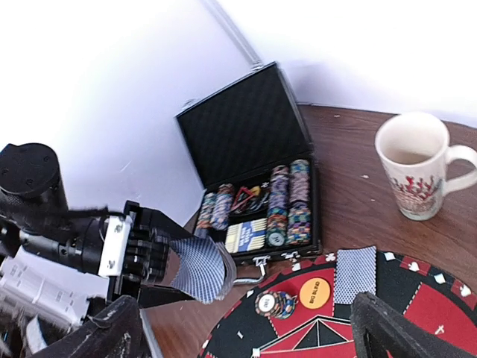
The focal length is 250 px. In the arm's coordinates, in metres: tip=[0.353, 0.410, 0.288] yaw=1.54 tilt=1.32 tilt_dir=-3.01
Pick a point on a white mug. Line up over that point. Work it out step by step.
White mug: at (411, 142)
Spot straight below the gripper: (365, 354)
Error right in the picture ~ 0.161 m
Error up in the picture ~ 0.212 m
Picture right, in the arm's axes = (cos(yaw), sin(yaw)) = (cos(1.54), sin(1.54)) = (0.031, 1.000)
Picture up, in the arm's axes = (-sin(yaw), cos(yaw)) = (-1.000, 0.031)
Move = error right * picture right + error up * picture up = 0.161 * (0.031, 1.000) + 0.212 * (-1.000, 0.031) = (-0.207, 0.168) m
Goal = tip + move = (0.353, 0.410) + (-0.207, 0.168) = (0.146, 0.578) m
Length of the move = sqrt((-0.207)**2 + 0.168**2) = 0.267 m
Lined up already (within 0.02 m)? 0.267 >= 0.02, so no
